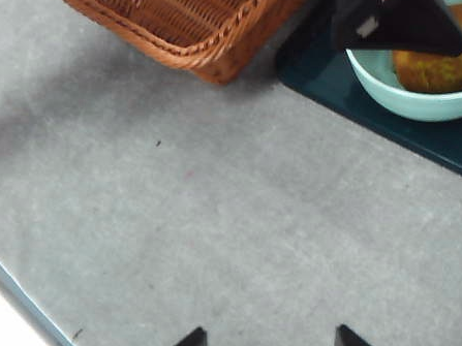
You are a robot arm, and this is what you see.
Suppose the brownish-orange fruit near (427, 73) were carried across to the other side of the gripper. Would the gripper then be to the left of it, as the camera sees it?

No

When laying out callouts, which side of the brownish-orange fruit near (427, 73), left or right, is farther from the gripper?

Right

